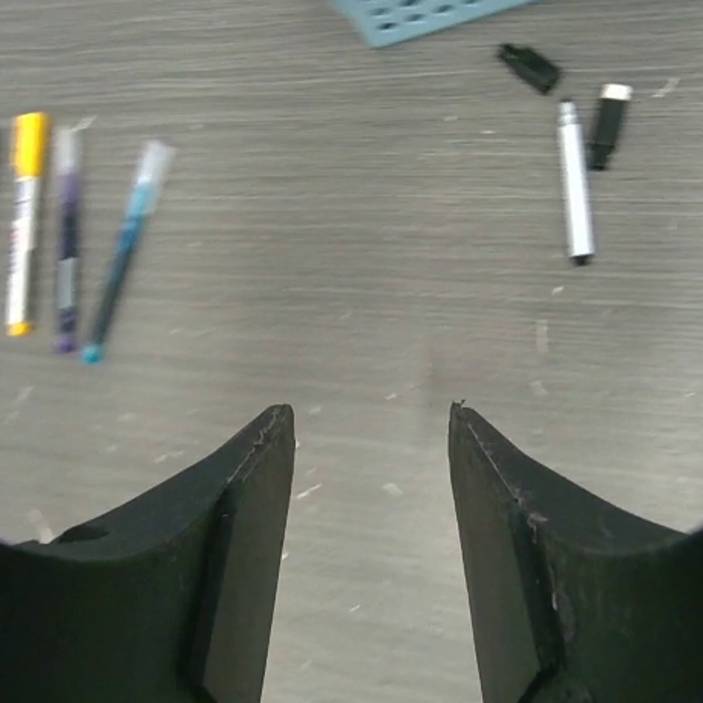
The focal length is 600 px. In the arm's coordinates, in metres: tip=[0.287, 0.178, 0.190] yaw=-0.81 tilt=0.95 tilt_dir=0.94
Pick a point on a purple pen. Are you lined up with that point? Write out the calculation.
Purple pen: at (68, 135)
Going straight down, the gripper lands at: (452, 394)
Offset right in the picture ≈ -0.240 m
Offset up in the picture ≈ 0.161 m
Picture right, in the arm's axes = (cos(yaw), sin(yaw)) = (cos(-0.81), sin(-0.81)) = (0.689, -0.724)
Picture up, in the arm's axes = (-sin(yaw), cos(yaw)) = (0.724, 0.689)
Move = offset right × picture right + offset up × picture up = -0.240 × (0.689, -0.724) + 0.161 × (0.724, 0.689) = (-0.049, 0.285) m
Target = tip + move = (0.287, 0.178) + (-0.049, 0.285) = (0.238, 0.463) m
Length of the move = √((-0.049)² + 0.285²) = 0.289 m
Lined up (within 0.02 m)? 0.289 ≥ 0.02, so no
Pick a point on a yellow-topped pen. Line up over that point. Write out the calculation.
Yellow-topped pen: at (31, 127)
Going straight down, the gripper lands at: (452, 394)
Offset right in the picture ≈ -0.262 m
Offset up in the picture ≈ 0.165 m
Picture right, in the arm's axes = (cos(yaw), sin(yaw)) = (cos(-0.81), sin(-0.81)) = (0.689, -0.724)
Picture up, in the arm's axes = (-sin(yaw), cos(yaw)) = (0.724, 0.689)
Move = offset right × picture right + offset up × picture up = -0.262 × (0.689, -0.724) + 0.165 × (0.724, 0.689) = (-0.061, 0.303) m
Target = tip + move = (0.287, 0.178) + (-0.061, 0.303) = (0.226, 0.481) m
Length of the move = √((-0.061)² + 0.303²) = 0.309 m
Lined up to begin with (within 0.02 m)? 0.309 ≥ 0.02, so no
